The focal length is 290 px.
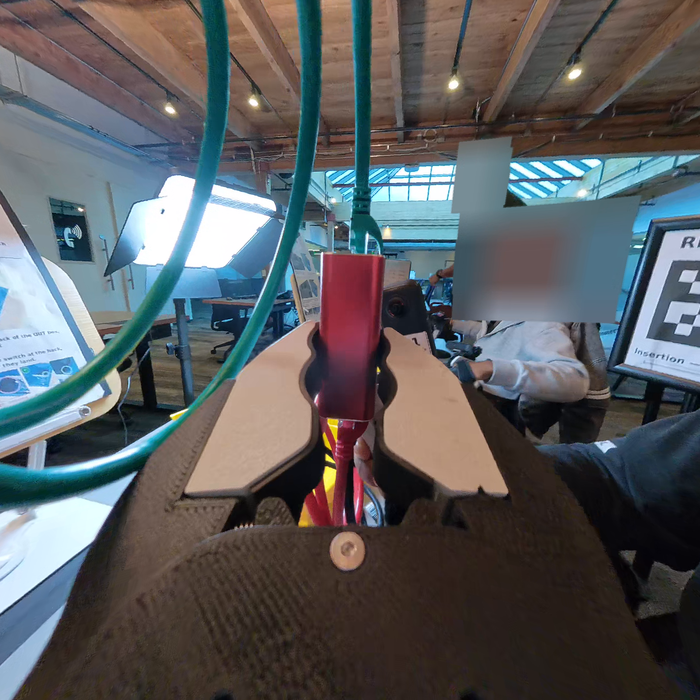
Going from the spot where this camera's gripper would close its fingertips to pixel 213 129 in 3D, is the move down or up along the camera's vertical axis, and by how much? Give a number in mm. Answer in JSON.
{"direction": "up", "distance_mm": 61}

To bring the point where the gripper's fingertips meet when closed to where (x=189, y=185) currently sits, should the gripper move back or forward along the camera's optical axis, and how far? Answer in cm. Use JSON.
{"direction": "forward", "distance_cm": 33.8}

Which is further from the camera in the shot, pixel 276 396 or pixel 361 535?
pixel 276 396

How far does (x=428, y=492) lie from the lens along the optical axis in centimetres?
6.5

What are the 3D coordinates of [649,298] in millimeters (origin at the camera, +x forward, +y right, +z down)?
(578, 589, -102)

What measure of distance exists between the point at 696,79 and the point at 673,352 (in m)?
5.276

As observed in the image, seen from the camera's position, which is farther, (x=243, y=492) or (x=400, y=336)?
(x=400, y=336)

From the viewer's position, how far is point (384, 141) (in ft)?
15.436

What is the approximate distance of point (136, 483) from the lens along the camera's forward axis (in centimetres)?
6.3

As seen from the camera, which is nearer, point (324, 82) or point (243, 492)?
point (243, 492)

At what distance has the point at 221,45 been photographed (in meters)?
0.089

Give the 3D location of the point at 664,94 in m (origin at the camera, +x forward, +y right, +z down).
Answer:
(3.563, 3.815, -3.094)

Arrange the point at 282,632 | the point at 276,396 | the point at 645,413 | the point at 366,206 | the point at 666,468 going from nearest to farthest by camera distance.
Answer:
the point at 282,632, the point at 276,396, the point at 366,206, the point at 666,468, the point at 645,413

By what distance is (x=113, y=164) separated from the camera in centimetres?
452.3

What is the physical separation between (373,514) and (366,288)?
1.183 ft

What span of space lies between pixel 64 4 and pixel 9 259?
4.460m

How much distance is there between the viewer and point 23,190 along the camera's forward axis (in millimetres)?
3552

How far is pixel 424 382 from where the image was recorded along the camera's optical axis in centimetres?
9.3

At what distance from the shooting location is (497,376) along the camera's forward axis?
844 millimetres

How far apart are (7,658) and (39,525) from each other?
0.176 metres

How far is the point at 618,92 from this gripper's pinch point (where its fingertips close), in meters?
5.195

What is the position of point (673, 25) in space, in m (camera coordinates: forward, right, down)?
(2.596, 2.864, -2.870)

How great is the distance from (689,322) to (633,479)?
0.392 m

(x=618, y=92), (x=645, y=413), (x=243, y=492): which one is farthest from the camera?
(x=618, y=92)

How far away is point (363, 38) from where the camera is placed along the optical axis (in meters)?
0.098

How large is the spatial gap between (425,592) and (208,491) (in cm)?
4.6

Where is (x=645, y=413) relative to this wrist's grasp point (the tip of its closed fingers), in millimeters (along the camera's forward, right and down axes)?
(638, 787, 180)
